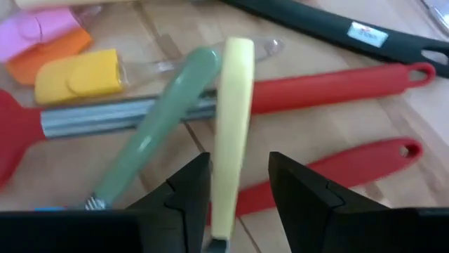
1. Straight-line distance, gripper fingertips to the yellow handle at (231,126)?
21mm from the fingertips.
